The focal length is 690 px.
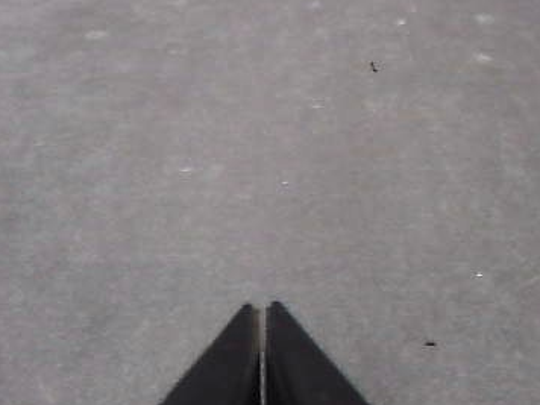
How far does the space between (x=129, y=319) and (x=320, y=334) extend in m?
0.079

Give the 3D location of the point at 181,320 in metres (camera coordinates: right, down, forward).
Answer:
(-0.036, 0.049, 0.286)

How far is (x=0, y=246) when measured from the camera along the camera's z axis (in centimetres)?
32.9

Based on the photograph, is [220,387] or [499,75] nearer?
[220,387]

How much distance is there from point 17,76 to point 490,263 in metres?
0.342

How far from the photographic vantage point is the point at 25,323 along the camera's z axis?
0.946 ft

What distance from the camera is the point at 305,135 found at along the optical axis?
0.402 m

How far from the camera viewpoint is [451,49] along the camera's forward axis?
19.33 inches

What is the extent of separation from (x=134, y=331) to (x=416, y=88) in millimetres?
255

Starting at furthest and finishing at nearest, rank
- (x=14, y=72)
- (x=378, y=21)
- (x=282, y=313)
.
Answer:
(x=378, y=21)
(x=14, y=72)
(x=282, y=313)

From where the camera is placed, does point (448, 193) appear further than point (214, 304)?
Yes

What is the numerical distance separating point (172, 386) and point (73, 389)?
0.037 metres

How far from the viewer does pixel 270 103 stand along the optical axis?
43.6 centimetres

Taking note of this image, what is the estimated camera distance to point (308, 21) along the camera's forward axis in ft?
1.778

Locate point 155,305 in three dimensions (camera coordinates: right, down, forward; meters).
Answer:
(-0.048, 0.044, 0.294)

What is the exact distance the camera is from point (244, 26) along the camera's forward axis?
1.762 ft

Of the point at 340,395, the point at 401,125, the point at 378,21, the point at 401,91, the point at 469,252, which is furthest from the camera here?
the point at 378,21

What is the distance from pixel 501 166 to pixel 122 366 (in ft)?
0.732

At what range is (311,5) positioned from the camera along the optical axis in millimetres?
569

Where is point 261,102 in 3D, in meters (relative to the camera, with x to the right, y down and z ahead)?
(-0.005, -0.064, 0.436)

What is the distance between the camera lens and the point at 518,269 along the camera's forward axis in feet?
1.005

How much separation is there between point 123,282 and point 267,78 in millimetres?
208
